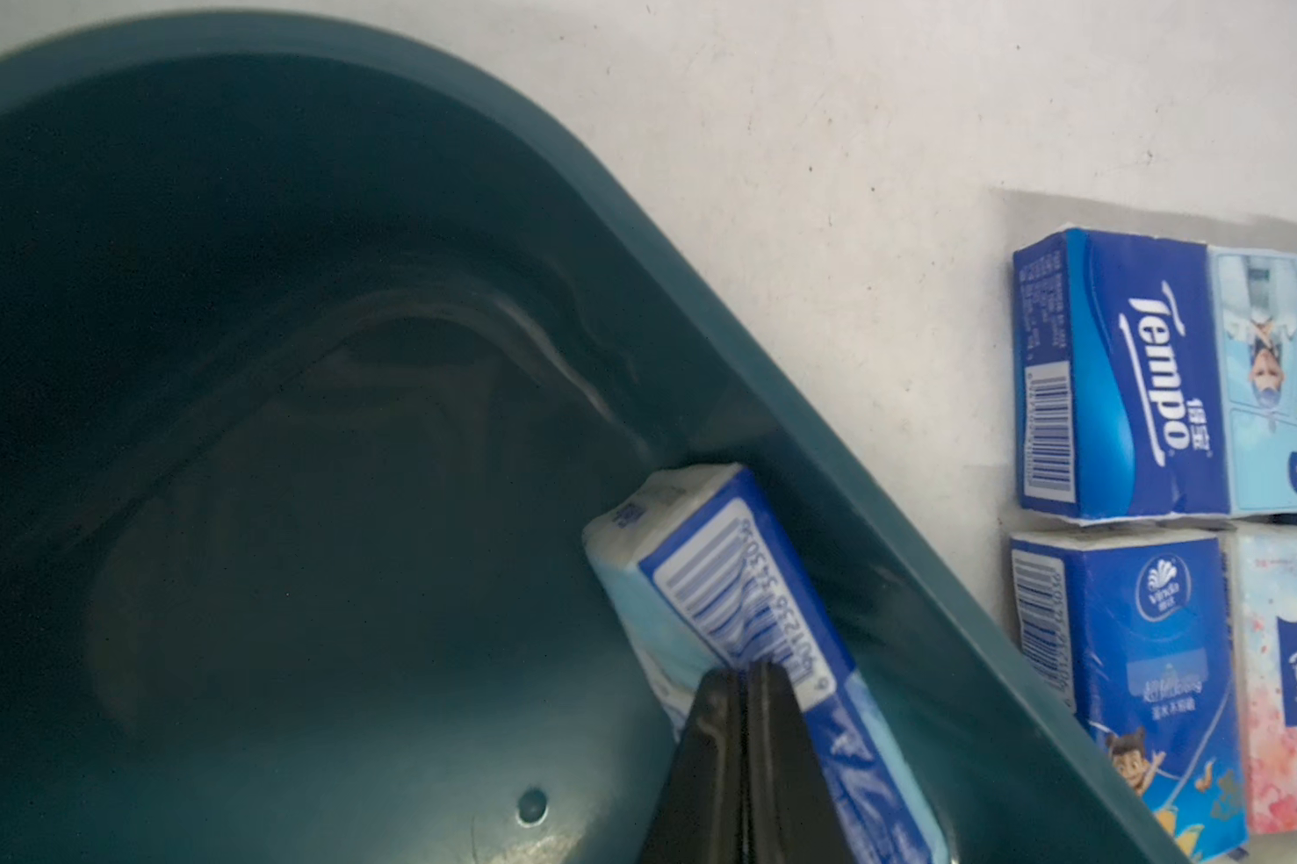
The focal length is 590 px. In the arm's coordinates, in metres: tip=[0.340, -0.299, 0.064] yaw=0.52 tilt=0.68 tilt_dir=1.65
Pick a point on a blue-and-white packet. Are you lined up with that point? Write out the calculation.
Blue-and-white packet: pixel (733, 583)
Spot straight below the gripper: (665, 613)
Error right in the picture ≈ 0.000 m
Error up in the picture ≈ 0.016 m
Picture right, in the arm's axes = (cos(yaw), sin(yaw)) = (cos(0.52), sin(0.52)) = (0.868, 0.497)
Picture up, in the arm's axes = (-sin(yaw), cos(yaw)) = (-0.497, 0.868)
Move = error right × picture right + error up × picture up = 0.000 × (0.868, 0.497) + 0.016 × (-0.497, 0.868) = (-0.008, 0.014) m
New position = tip + move = (0.340, -0.299) + (-0.008, 0.014) = (0.332, -0.285) m
Distance to move = √((-0.008)² + 0.014²) = 0.016 m
Lined up (within 0.02 m)? 0.016 < 0.02, so yes
